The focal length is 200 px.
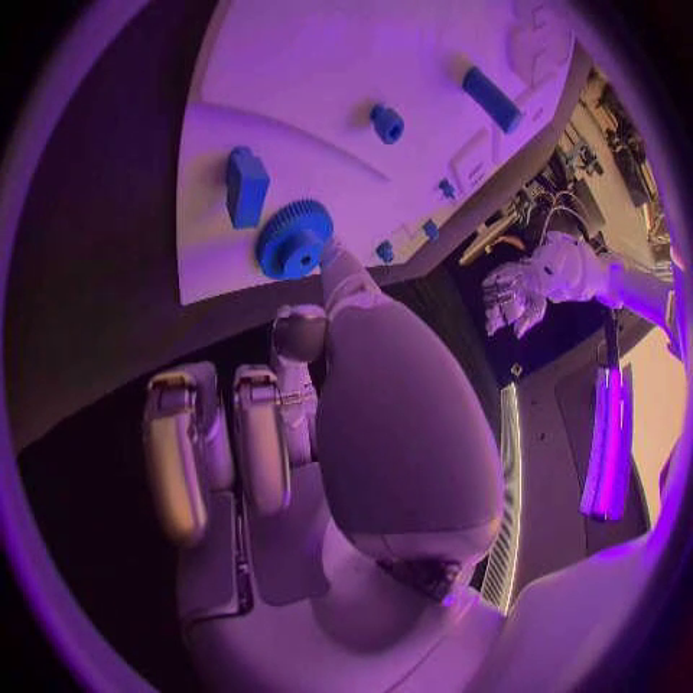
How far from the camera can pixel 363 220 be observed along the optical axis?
17.1 centimetres

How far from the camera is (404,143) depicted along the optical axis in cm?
10.5

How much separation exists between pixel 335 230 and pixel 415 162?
0.279 ft

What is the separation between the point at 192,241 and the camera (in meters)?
0.085

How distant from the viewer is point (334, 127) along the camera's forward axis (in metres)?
0.073

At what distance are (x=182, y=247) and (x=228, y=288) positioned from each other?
2.18 inches

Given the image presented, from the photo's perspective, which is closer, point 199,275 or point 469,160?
point 199,275

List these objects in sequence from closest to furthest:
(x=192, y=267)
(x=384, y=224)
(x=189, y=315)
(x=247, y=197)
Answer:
(x=247, y=197) < (x=192, y=267) < (x=189, y=315) < (x=384, y=224)

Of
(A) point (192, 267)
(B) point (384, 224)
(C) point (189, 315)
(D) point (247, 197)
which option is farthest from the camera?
(B) point (384, 224)

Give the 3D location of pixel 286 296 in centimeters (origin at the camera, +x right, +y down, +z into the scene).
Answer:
(-6.4, -4.7, 22.1)

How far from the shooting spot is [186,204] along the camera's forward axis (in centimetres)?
6.6

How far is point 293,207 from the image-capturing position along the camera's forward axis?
4.23 inches

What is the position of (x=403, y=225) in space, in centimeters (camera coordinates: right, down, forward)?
(8.2, -12.6, 23.0)

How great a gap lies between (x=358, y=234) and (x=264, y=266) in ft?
0.354

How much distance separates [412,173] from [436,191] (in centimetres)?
8.0

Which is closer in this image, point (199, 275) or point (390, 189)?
point (199, 275)

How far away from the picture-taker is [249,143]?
62mm

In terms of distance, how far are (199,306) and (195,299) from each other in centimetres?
2.0

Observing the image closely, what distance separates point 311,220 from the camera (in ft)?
0.382

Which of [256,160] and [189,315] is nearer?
[256,160]

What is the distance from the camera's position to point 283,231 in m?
0.111

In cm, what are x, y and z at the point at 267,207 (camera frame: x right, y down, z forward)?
(-4.3, -6.5, 9.9)

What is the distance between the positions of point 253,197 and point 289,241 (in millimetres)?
55
